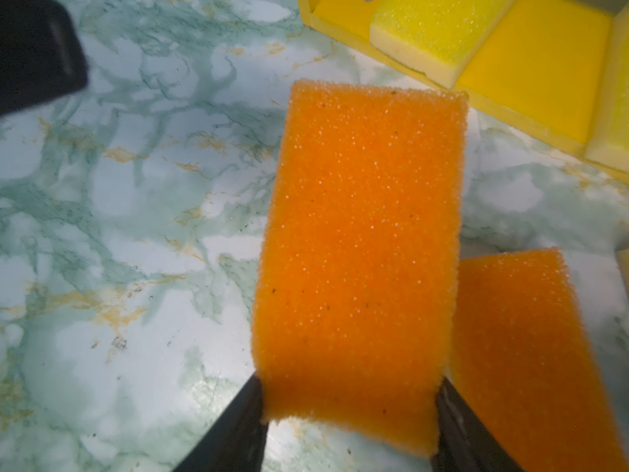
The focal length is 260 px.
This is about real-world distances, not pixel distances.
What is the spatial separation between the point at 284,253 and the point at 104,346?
0.507 ft

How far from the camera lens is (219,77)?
223 mm

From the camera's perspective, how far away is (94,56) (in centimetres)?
24.8

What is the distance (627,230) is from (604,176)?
0.036 m

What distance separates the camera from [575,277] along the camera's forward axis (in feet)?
0.486

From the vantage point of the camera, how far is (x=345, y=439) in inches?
5.68

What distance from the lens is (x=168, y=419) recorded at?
0.160 meters

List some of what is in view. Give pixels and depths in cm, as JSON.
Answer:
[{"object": "orange sponge", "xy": [358, 252], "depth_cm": 9.1}]

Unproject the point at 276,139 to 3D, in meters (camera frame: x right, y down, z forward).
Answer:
(-0.027, -0.068, 0.201)

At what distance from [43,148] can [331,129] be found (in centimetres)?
25.2

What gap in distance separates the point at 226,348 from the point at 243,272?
43 mm

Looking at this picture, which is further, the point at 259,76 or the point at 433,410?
the point at 259,76

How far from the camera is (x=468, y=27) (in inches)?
6.60

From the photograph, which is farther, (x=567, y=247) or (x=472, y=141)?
(x=472, y=141)

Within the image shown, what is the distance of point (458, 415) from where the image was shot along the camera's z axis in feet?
0.219

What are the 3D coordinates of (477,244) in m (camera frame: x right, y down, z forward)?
(0.105, 0.005, 0.161)

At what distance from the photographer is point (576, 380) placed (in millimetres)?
118

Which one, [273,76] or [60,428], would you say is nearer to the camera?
[60,428]
